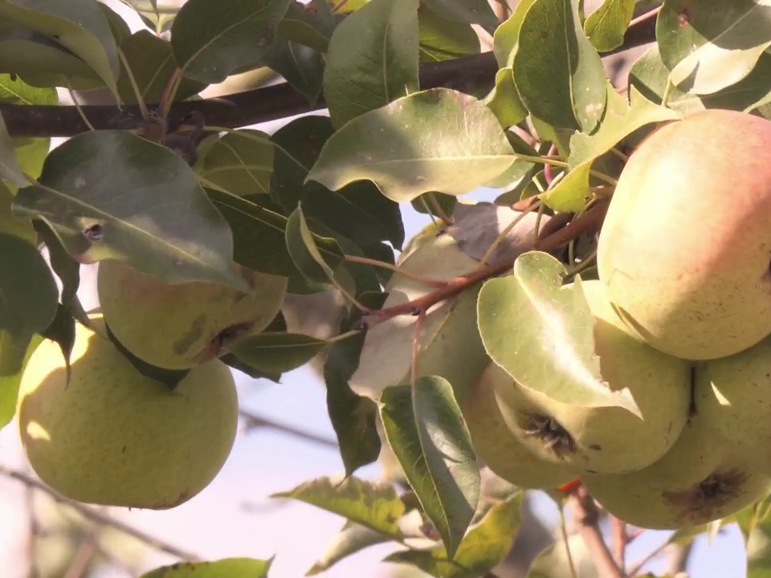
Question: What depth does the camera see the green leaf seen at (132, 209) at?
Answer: approx. 47.1 cm

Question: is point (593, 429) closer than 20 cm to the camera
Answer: no

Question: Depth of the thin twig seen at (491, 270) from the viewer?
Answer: approx. 49.3 cm

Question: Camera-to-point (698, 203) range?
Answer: approx. 42.8 cm

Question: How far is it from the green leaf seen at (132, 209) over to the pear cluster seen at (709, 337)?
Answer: approx. 17.0 cm

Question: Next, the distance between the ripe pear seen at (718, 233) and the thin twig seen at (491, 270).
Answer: approx. 9.2 cm

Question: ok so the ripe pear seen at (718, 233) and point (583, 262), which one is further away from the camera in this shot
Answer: point (583, 262)

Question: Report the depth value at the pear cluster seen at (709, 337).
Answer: approx. 43.8 cm

